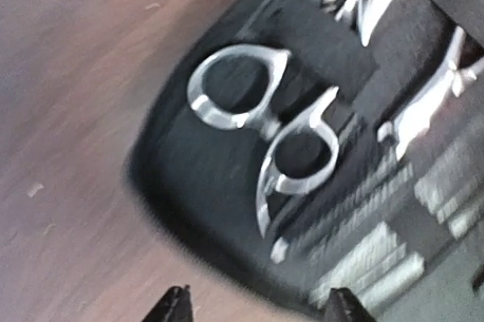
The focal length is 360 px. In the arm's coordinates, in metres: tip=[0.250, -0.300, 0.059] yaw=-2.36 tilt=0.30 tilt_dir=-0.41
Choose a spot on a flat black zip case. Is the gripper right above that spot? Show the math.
Flat black zip case: at (226, 207)
Where the gripper would land: (271, 237)
Error right in the image ≈ -0.018 m
Error up in the image ≈ 0.013 m
Image right, in the arm's axes = (cos(yaw), sin(yaw)) = (cos(-2.36), sin(-2.36)) = (-0.710, -0.704)
Image up, in the arm's axes = (-sin(yaw), cos(yaw)) = (0.704, -0.710)
Move = error right · image right + error up · image up = -0.018 · (-0.710, -0.704) + 0.013 · (0.704, -0.710) = (0.022, 0.003) m
New position = tip + move = (0.250, -0.300) + (0.022, 0.003) = (0.272, -0.297) m
Distance to move = √(0.022² + 0.003²) = 0.022 m
Lined up (within 0.02 m)? 0.022 ≥ 0.02, so no
